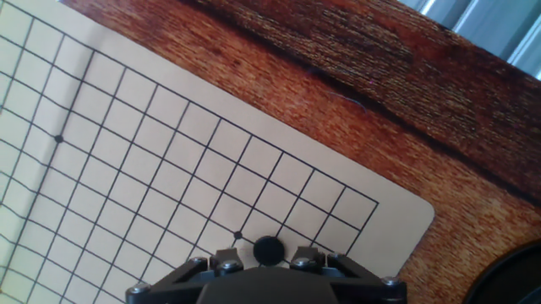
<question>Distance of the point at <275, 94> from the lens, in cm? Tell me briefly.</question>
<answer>Seen from the camera, the point at <275, 94> lies at a depth of 24.9 centimetres.</answer>
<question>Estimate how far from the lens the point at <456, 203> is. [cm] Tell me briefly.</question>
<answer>Looking through the camera, the point at <456, 203> is about 24.9 centimetres away.</answer>
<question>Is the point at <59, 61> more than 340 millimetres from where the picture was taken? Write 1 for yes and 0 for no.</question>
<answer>0</answer>
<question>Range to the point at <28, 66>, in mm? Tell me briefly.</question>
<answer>The z-distance from the camera to the point at <28, 66> is 262 millimetres.</answer>
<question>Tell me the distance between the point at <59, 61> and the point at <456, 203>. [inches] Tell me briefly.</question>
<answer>The distance of the point at <59, 61> from the point at <456, 203> is about 11.0 inches.</answer>
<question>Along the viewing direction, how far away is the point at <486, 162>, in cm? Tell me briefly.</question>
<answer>The range from the camera to the point at <486, 162> is 24.2 centimetres.</answer>
